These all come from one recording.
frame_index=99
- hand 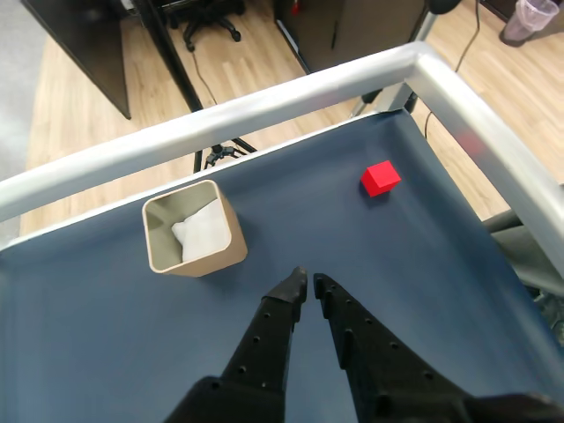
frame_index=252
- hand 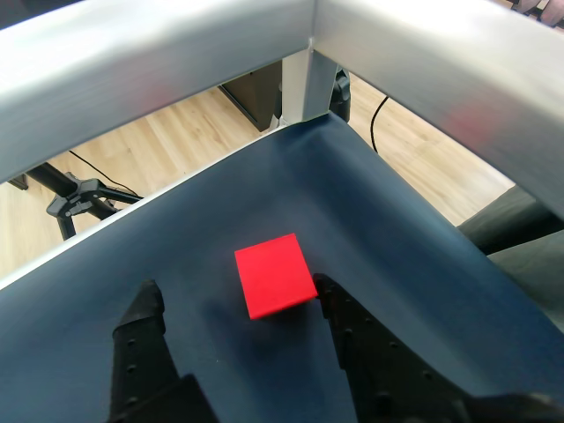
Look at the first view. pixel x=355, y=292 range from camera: 0.283 m
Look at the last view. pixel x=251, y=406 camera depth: 0.117 m
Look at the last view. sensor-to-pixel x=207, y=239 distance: 0.160 m
